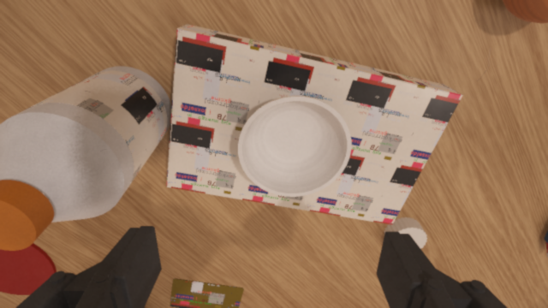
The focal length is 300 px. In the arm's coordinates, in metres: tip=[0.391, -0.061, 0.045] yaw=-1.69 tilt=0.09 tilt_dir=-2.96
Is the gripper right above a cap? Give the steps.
Cap: pixel (410, 228)
Where the gripper would land: (268, 142)
Offset right in the picture ~ 0.147 m
Offset up in the picture ~ -0.106 m
Picture right, in the arm's axes = (cos(yaw), sin(yaw)) = (cos(-1.69), sin(-1.69)) = (-0.119, -0.993)
Picture up, in the arm's axes = (-sin(yaw), cos(yaw)) = (0.993, -0.119)
Move = offset right * picture right + offset up * picture up = 0.147 * (-0.119, -0.993) + (-0.106) * (0.993, -0.119) = (-0.123, -0.133) m
Target = tip + move = (0.391, -0.061) + (-0.123, -0.133) = (0.268, -0.194) m
Distance to move = sqrt((-0.123)**2 + (-0.133)**2) = 0.181 m
Lined up (within 0.02 m)? 0.181 >= 0.02, so no
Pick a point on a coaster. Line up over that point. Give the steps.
Coaster: pixel (24, 269)
Where the gripper would land: (268, 142)
Offset right in the picture ~ -0.272 m
Offset up in the picture ~ -0.182 m
Picture right, in the arm's axes = (cos(yaw), sin(yaw)) = (cos(-1.69), sin(-1.69)) = (-0.119, -0.993)
Picture up, in the arm's axes = (-sin(yaw), cos(yaw)) = (0.993, -0.119)
Move = offset right * picture right + offset up * picture up = -0.272 * (-0.119, -0.993) + (-0.182) * (0.993, -0.119) = (-0.148, 0.292) m
Target = tip + move = (0.391, -0.061) + (-0.148, 0.292) = (0.243, 0.231) m
Distance to move = sqrt((-0.148)**2 + 0.292**2) = 0.327 m
Lined up before moving (within 0.02 m)? 0.327 >= 0.02, so no
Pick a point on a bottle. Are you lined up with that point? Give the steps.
Bottle: pixel (77, 151)
Where the gripper would land: (268, 142)
Offset right in the picture ~ -0.096 m
Offset up in the picture ~ 0.031 m, after correcting for the viewing angle (in raw pixels, the point is below the landing spot)
Picture right, in the arm's axes = (cos(yaw), sin(yaw)) = (cos(-1.69), sin(-1.69)) = (-0.119, -0.993)
Picture up, in the arm's axes = (-sin(yaw), cos(yaw)) = (0.993, -0.119)
Move = offset right * picture right + offset up * picture up = -0.096 * (-0.119, -0.993) + 0.031 * (0.993, -0.119) = (0.042, 0.092) m
Target = tip + move = (0.391, -0.061) + (0.042, 0.092) = (0.433, 0.031) m
Distance to move = sqrt(0.042**2 + 0.092**2) = 0.101 m
Lined up (within 0.02 m)? 0.101 >= 0.02, so no
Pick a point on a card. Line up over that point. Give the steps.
Card: pixel (204, 294)
Where the gripper would land: (268, 142)
Offset right in the picture ~ -0.075 m
Offset up in the picture ~ -0.230 m
Picture right, in the arm's axes = (cos(yaw), sin(yaw)) = (cos(-1.69), sin(-1.69)) = (-0.119, -0.993)
Picture up, in the arm's axes = (-sin(yaw), cos(yaw)) = (0.993, -0.119)
Move = offset right * picture right + offset up * picture up = -0.075 * (-0.119, -0.993) + (-0.230) * (0.993, -0.119) = (-0.219, 0.102) m
Target = tip + move = (0.391, -0.061) + (-0.219, 0.102) = (0.172, 0.041) m
Distance to move = sqrt((-0.219)**2 + 0.102**2) = 0.242 m
Lined up before moving (within 0.02 m)? 0.242 >= 0.02, so no
